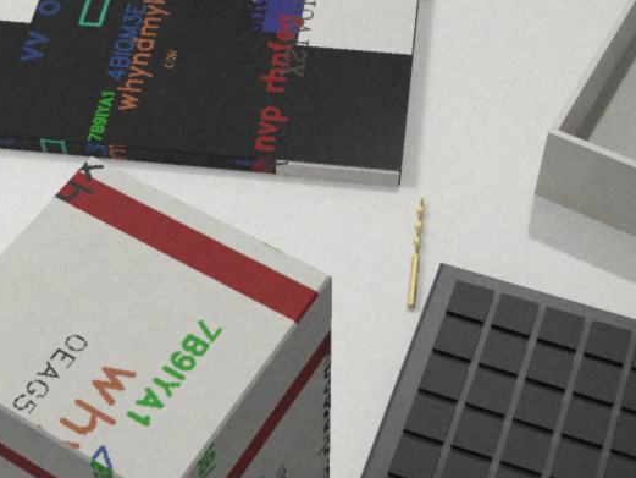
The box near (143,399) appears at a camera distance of twenty-eight centimetres.
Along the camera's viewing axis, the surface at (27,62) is fifty-nine centimetres out.
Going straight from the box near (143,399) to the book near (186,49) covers thirty-five centimetres.
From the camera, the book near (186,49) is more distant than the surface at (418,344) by ten centimetres.
